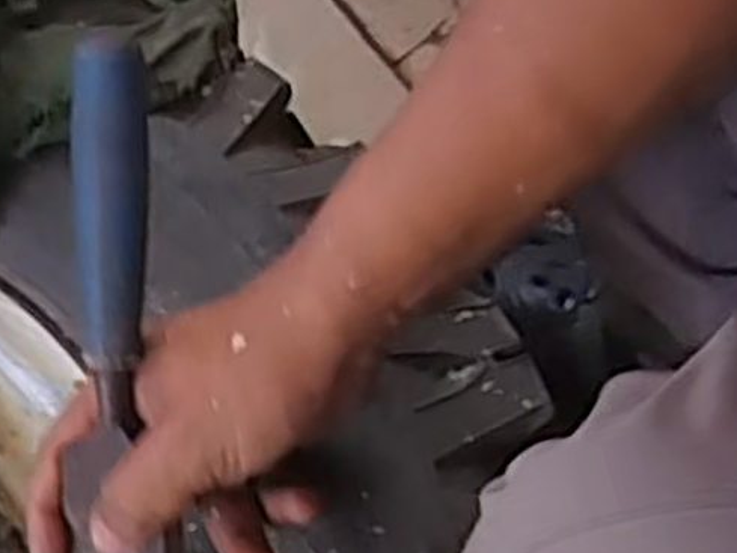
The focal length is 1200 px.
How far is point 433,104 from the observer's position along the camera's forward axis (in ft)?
1.281

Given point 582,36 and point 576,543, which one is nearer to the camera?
point 576,543

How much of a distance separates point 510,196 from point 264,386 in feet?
0.335

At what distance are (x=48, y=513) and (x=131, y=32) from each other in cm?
25.9

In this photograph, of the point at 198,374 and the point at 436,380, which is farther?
the point at 436,380

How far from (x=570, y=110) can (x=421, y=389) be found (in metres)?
0.157

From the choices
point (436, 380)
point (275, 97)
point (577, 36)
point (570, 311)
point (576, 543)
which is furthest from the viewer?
point (570, 311)

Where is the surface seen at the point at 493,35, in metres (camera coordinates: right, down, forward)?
(0.039, -0.077, 0.389)

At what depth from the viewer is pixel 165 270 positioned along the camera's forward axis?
506 mm

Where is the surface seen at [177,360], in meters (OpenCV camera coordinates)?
(-0.064, 0.028, 0.400)

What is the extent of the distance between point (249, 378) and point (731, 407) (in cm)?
15.3

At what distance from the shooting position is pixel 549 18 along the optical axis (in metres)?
0.379

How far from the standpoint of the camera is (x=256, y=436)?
0.399m

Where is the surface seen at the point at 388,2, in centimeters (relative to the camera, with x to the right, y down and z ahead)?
(1.4, -20.1, 88.7)

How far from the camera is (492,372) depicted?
20.25 inches

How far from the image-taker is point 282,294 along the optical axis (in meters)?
0.402

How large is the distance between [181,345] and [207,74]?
0.685 feet

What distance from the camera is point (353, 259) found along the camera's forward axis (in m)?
0.395

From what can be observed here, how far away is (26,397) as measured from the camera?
20.52 inches

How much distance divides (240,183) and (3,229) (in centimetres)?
10.7

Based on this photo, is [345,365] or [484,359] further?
[484,359]

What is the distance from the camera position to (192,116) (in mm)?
555

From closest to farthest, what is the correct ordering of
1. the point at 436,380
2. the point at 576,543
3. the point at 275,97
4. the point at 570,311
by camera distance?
the point at 576,543
the point at 436,380
the point at 275,97
the point at 570,311
